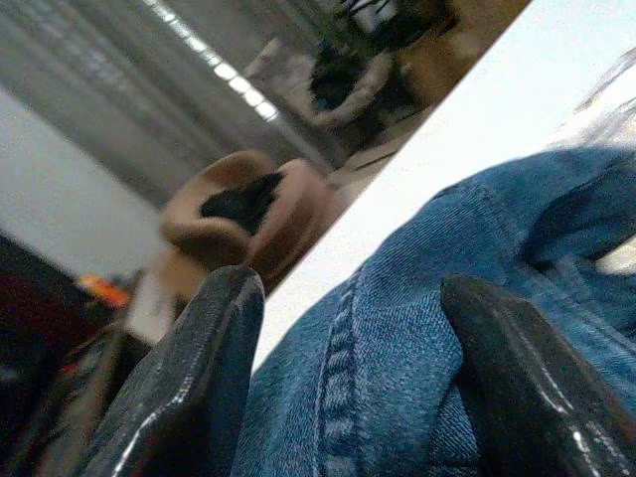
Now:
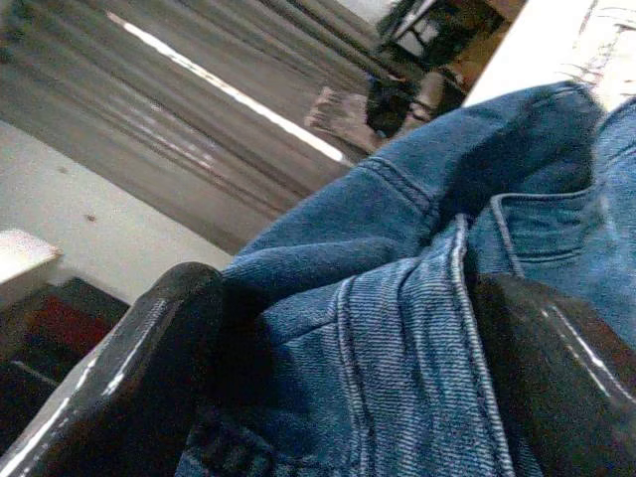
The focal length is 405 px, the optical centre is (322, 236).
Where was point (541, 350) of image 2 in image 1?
on the gripper
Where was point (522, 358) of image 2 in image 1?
on the gripper
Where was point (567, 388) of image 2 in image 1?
on the gripper
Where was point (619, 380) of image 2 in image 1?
on the gripper
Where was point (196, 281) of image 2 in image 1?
on the gripper
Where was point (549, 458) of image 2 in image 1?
on the gripper
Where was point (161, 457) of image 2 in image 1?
on the gripper
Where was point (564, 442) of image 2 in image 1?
on the gripper
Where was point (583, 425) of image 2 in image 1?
on the gripper
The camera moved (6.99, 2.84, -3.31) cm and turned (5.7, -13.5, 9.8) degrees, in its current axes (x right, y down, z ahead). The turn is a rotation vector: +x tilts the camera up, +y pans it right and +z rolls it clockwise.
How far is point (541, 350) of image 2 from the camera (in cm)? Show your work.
Match in image 1: it moves with the camera, so can't triangulate
Estimated depth ≈ 7.2 cm
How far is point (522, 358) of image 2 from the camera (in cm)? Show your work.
Match in image 1: it moves with the camera, so can't triangulate
Estimated depth ≈ 7.7 cm
